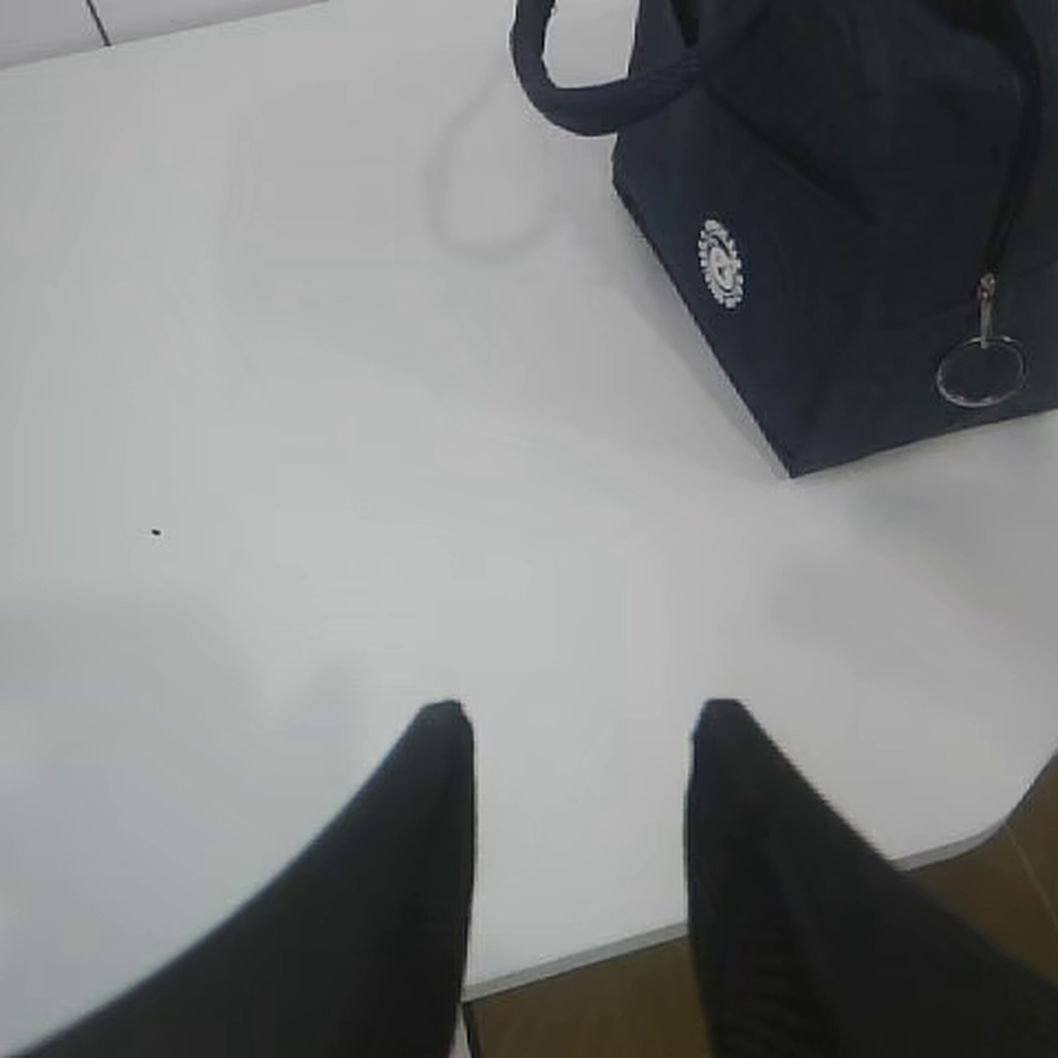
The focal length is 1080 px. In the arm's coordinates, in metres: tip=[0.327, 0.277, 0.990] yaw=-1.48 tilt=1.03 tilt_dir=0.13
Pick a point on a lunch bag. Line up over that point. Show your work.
Lunch bag: pixel (869, 197)
Going straight down, the gripper lands: below the picture
Error right in the picture ≈ 0.086 m
Error up in the picture ≈ 0.232 m
Picture right, in the arm's axes = (cos(yaw), sin(yaw)) = (cos(-1.48), sin(-1.48)) = (0.091, -0.996)
Picture up, in the arm's axes = (-sin(yaw), cos(yaw)) = (0.996, 0.091)
Move = error right · picture right + error up · picture up = 0.086 · (0.091, -0.996) + 0.232 · (0.996, 0.091) = (0.239, -0.065) m
Goal = tip + move = (0.327, 0.277) + (0.239, -0.065) = (0.566, 0.212) m
Distance to move = √(0.239² + (-0.065)²) = 0.248 m
Lined up to begin with (within 0.02 m)? 0.248 ≥ 0.02, so no
